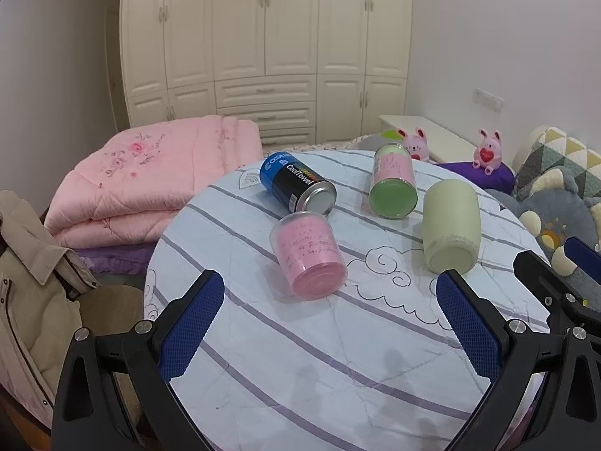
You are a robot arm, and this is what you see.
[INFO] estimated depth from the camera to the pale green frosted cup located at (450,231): 249 mm
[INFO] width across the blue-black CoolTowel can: 61 mm
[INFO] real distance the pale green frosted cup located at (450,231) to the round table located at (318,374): 189 mm
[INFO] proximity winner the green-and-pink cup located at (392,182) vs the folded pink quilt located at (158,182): the green-and-pink cup
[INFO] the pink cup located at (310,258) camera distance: 221 mm
